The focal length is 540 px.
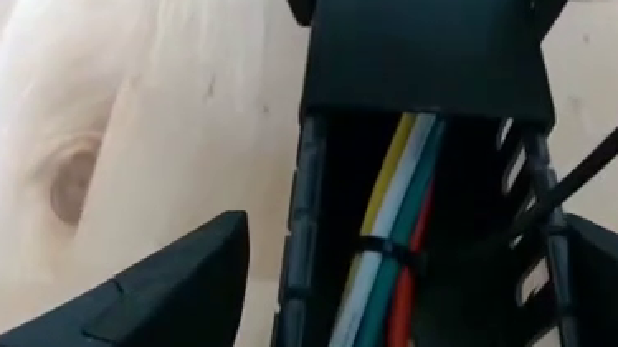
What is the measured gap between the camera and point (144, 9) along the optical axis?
0.191 meters

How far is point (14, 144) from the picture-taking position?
0.530 feet

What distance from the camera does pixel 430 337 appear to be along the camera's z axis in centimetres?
11.6

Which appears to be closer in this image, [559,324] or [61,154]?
[559,324]

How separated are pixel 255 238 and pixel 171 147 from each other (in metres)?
0.039

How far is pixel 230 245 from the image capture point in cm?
9.2

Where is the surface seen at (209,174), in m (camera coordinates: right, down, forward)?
(-0.028, 0.000, 0.154)

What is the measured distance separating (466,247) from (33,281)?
10.5 centimetres

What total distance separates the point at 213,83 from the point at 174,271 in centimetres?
10.4

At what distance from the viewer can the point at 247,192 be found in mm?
151

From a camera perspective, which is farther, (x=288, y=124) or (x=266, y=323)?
(x=288, y=124)

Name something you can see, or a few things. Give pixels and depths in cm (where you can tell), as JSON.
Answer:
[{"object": "cables", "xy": [380, 286]}, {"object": "ziptie", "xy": [385, 251], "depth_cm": 10.5}]

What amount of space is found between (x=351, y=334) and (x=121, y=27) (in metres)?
0.138

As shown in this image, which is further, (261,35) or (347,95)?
(261,35)

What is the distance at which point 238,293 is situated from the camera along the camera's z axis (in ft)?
0.326

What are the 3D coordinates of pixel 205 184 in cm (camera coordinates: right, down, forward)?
(-2.8, 0.3, 15.3)

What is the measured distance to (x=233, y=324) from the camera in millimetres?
97

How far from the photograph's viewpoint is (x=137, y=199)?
0.495ft
